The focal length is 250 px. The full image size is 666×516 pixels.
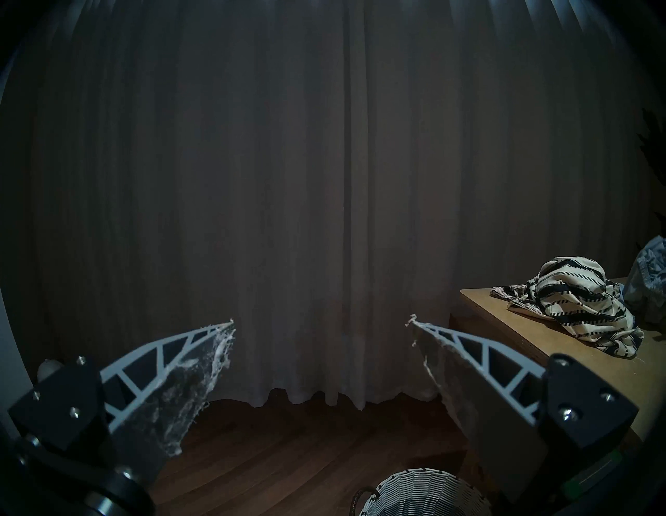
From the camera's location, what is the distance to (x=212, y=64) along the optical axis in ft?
2.88

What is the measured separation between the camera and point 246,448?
913 millimetres

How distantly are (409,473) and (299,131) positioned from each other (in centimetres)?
112.5

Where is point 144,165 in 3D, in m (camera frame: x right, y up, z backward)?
(-0.764, 0.382, -0.954)

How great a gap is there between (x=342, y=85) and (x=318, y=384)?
1.31 m

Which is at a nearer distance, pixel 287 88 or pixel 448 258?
pixel 287 88

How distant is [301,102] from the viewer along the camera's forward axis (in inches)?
36.34

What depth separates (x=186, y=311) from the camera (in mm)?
1088

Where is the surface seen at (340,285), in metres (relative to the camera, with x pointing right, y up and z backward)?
(0.052, -0.119, -1.058)

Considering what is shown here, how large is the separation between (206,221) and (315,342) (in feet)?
2.31

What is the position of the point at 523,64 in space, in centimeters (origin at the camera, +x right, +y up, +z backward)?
(88.1, 87.1, -89.5)

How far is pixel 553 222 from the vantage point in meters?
1.03

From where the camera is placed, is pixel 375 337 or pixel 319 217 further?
pixel 375 337

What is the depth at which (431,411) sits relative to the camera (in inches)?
42.82

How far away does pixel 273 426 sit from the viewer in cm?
102.6

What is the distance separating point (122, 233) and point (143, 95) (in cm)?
60.5

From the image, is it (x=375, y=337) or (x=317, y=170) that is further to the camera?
(x=375, y=337)

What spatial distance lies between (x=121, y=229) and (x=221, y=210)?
50.0cm

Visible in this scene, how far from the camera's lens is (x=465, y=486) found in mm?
452

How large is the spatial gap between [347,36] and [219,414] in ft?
5.56

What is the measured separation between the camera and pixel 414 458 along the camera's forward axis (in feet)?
2.82
